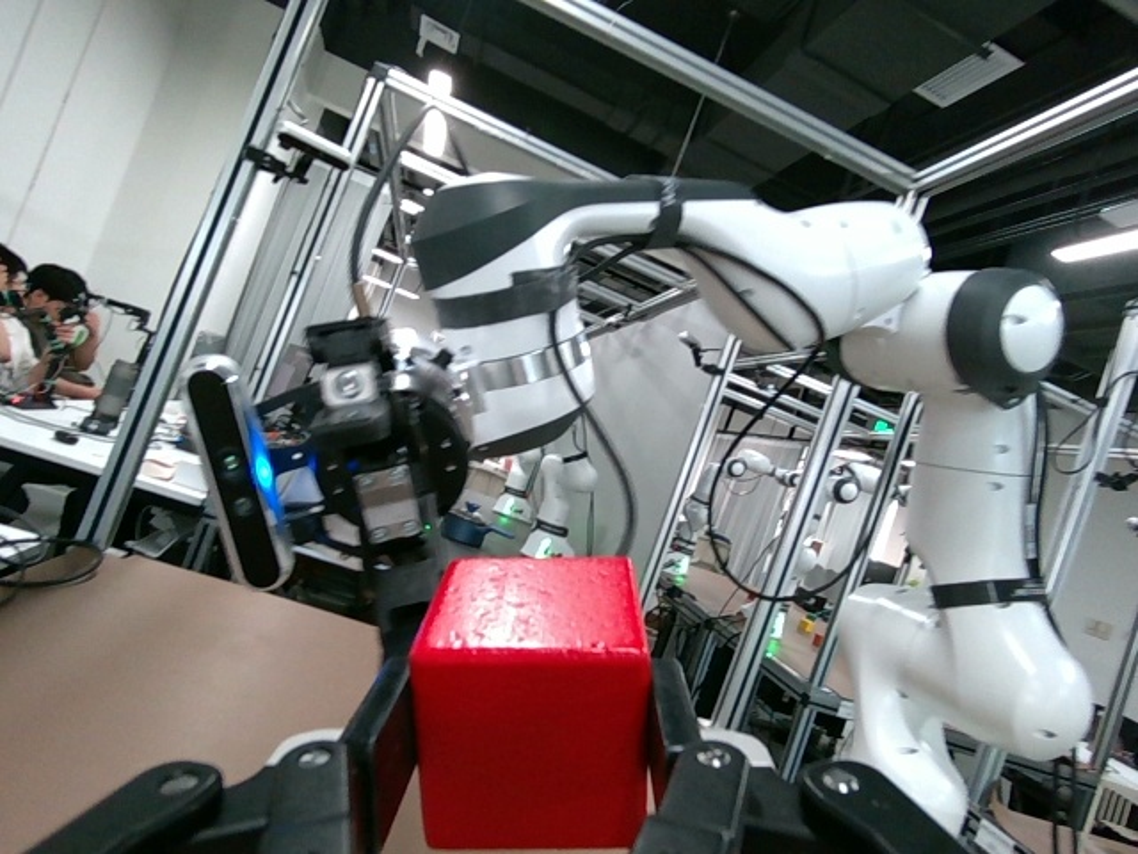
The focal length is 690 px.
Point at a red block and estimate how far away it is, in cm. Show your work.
Position in the image: (530, 668)
Endpoints: (415, 702), (648, 702)
Size in pixels = 648 - 415 = 233 px
Actual size: about 4.8 cm
Distance = focal length * actual size / size in pixels = 690 * 4.8 / 233 = 14.2 cm
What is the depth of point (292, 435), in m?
0.33
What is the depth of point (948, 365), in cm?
53.4
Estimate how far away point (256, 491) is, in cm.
30.6
